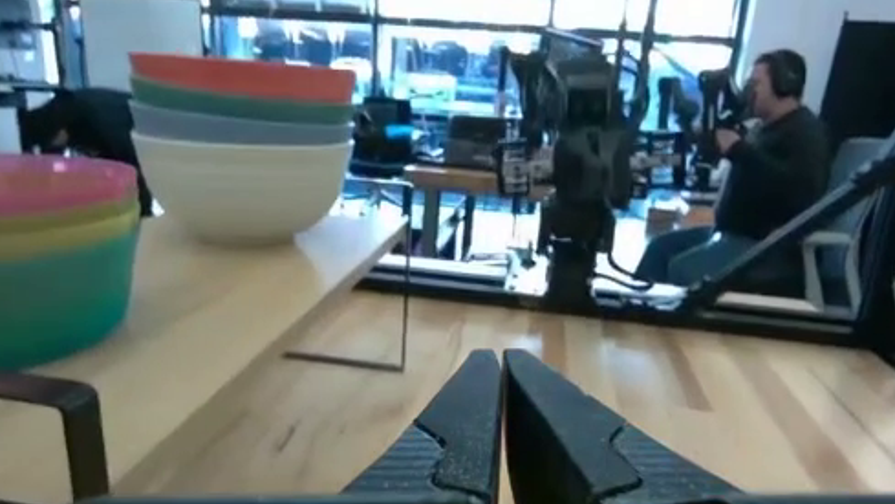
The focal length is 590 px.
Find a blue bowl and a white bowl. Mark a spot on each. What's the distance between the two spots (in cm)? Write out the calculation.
Blue bowl: pixel (169, 123), depth ≈ 38.6 cm
White bowl: pixel (242, 202), depth ≈ 40.6 cm
Gap across the image ≈ 6.5 cm
Depth gap = 40.6 - 38.6 = 2.0 cm
Total distance = sqrt(gap across the image^2 + depth gap^2) = sqrt(6.5^2 + 2.0^2) = 6.8 cm
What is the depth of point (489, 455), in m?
0.067
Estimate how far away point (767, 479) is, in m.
0.449
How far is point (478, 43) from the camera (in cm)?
376.4
